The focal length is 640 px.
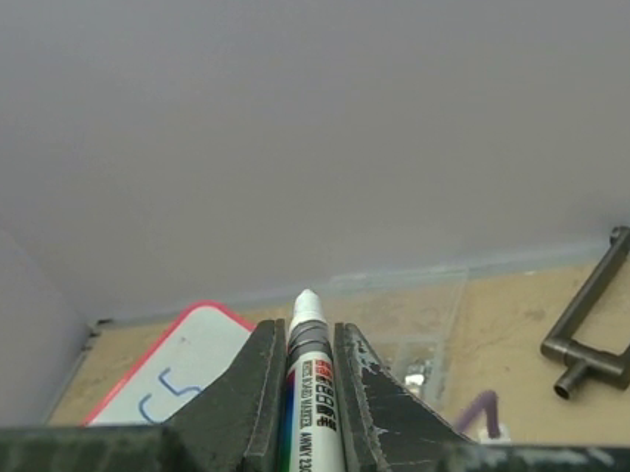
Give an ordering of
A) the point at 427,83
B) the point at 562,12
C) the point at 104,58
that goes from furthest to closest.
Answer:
1. the point at 104,58
2. the point at 427,83
3. the point at 562,12

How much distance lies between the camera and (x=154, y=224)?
0.93 metres

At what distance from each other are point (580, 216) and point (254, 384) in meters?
0.72

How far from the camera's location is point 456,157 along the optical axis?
730mm

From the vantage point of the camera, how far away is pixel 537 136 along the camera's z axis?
0.69m

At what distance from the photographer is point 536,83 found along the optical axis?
0.65m

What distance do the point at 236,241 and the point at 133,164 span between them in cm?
17.5

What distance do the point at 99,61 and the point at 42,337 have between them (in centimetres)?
50.6

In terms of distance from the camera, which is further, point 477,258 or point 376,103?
point 477,258

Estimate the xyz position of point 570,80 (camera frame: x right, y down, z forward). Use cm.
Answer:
(25.7, -15.7, 63.9)

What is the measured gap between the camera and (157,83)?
0.76 m

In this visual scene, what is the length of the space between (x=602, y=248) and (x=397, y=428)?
2.440 ft

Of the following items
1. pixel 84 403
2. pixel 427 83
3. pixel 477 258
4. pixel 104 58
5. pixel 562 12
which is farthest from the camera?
pixel 84 403

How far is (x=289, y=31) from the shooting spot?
675 millimetres

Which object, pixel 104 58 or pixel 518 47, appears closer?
pixel 518 47

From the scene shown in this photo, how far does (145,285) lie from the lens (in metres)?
1.02

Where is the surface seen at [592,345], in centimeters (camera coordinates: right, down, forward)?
(28.7, 11.4, 65.8)

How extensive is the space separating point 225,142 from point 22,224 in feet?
1.34

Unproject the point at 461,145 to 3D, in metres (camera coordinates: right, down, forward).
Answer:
(0.164, -0.102, 0.719)

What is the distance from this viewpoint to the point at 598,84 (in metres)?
0.64

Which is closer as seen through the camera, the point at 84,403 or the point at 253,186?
the point at 253,186

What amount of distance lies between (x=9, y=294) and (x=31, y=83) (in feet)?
1.21

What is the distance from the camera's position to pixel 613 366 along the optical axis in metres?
0.60
